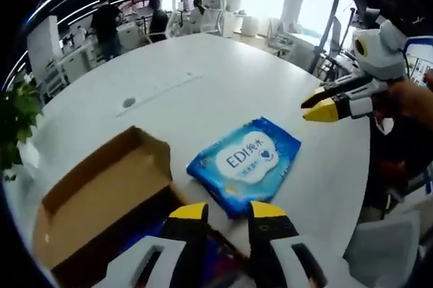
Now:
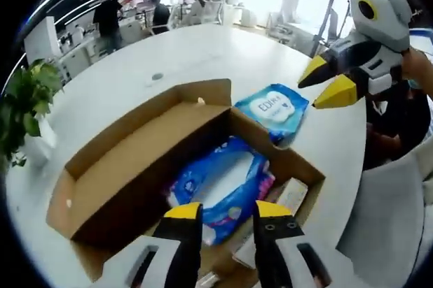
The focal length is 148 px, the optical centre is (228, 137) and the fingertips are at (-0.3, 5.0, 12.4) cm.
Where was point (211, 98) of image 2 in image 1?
[158, 159]
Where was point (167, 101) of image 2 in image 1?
[125, 144]
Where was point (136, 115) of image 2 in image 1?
[91, 163]
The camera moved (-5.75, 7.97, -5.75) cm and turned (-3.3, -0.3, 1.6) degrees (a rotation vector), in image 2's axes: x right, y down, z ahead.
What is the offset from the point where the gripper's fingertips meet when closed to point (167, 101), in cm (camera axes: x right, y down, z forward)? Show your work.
In image 1: (125, 144)
Lens distortion: too large to triangulate
Depth by eye: about 27.7 cm
Right of the camera: about -12.2 cm
Down from the camera: about -7.5 cm
From the fingertips = (right, down, depth) - fingertips = (-12.2, -7.5, 27.7) - (-0.3, 5.0, 12.4) = (-11.9, -12.5, 15.3) cm
Would the fingertips close on that exact spot? no
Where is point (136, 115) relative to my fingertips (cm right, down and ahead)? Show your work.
In image 1: (91, 163)
Lens distortion: too large to triangulate
Depth by eye: about 23.8 cm
Right of the camera: about -17.3 cm
Down from the camera: about -4.2 cm
From the fingertips = (right, down, depth) - fingertips = (-17.3, -4.2, 23.8) - (-0.3, 5.0, 12.4) = (-17.0, -9.2, 11.4) cm
Would the fingertips close on that exact spot? no
